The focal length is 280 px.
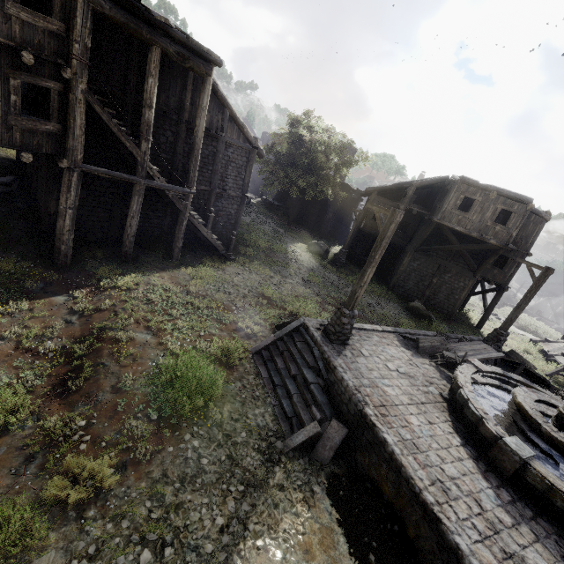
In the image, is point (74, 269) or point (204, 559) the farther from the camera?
point (74, 269)

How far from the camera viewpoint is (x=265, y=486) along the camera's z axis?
20.6ft

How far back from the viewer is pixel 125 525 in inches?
193

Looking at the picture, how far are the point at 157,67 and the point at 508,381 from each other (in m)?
17.6

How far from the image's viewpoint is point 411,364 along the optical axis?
1041cm

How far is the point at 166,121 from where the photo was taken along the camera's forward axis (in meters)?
13.5

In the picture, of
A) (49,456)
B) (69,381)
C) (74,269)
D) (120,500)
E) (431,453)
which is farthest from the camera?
(74,269)

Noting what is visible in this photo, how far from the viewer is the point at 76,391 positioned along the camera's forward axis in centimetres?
724

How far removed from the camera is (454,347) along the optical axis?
40.1 ft

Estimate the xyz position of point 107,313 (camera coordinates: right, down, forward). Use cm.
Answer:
(-597, 107, 967)

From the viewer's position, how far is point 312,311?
15.1 meters

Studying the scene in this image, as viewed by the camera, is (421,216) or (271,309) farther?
(421,216)

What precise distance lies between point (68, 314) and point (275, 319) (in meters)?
7.77

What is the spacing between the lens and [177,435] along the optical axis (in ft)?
21.7

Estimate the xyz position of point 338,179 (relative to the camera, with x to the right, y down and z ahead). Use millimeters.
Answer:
(6645, -12003, 32969)

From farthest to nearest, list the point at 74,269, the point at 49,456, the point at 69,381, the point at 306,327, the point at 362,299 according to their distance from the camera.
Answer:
the point at 362,299 → the point at 74,269 → the point at 306,327 → the point at 69,381 → the point at 49,456

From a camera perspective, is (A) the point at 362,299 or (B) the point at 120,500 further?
(A) the point at 362,299

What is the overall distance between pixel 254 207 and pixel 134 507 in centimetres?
3085

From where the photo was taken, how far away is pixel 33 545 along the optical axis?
4281mm

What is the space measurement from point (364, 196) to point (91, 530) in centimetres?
2771

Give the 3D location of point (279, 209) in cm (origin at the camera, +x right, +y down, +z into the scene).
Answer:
(-29, -943, 3659)

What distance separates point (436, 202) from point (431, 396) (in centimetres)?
1696

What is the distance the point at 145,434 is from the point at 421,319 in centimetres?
1780
